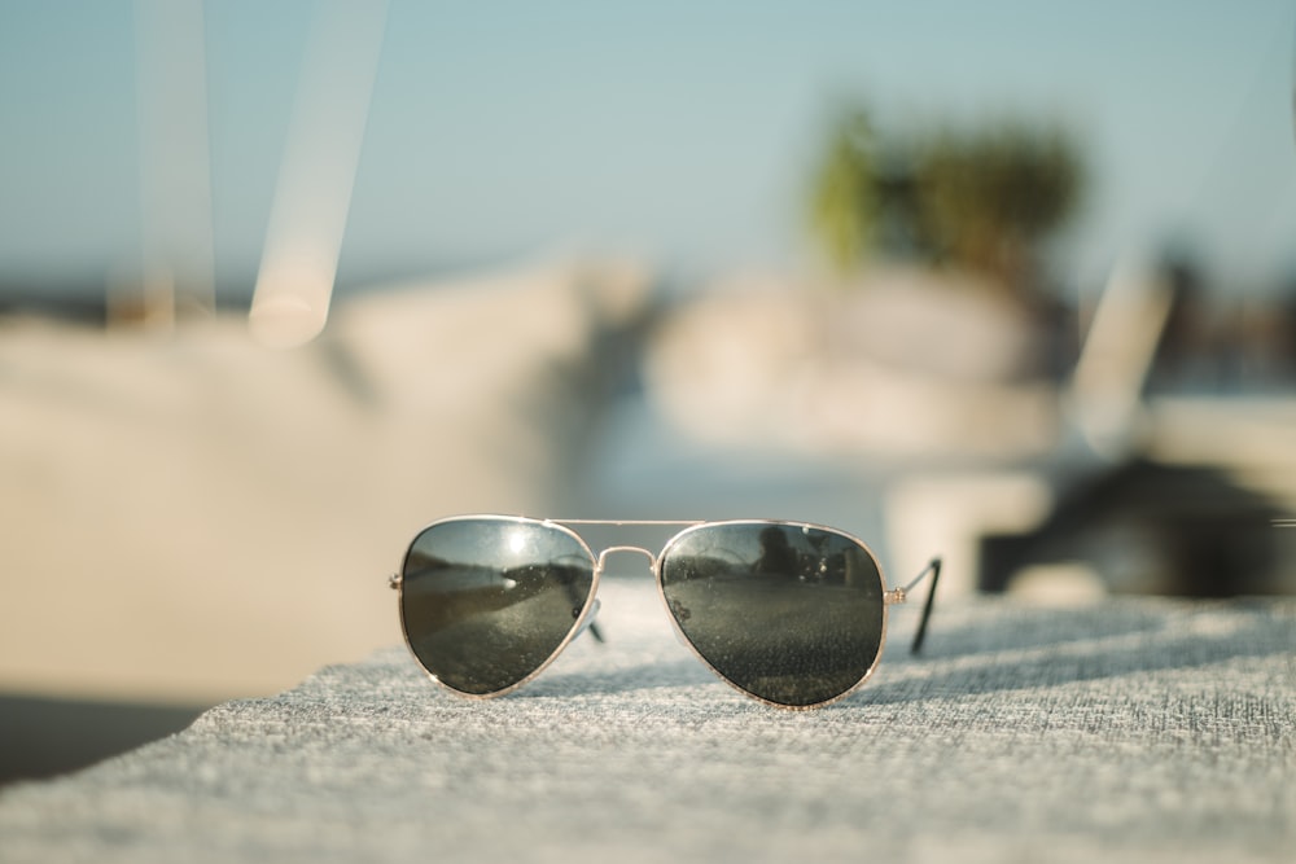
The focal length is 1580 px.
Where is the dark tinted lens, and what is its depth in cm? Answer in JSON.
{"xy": [778, 608], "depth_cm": 41.9}
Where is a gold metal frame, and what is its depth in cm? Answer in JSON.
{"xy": [656, 571], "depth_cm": 43.3}
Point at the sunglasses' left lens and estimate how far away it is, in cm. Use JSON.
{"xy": [493, 599], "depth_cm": 42.7}
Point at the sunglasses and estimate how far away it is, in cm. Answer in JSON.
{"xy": [705, 590], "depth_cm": 42.6}
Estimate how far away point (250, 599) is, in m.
0.637
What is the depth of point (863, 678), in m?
0.401
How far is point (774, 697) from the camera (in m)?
0.397
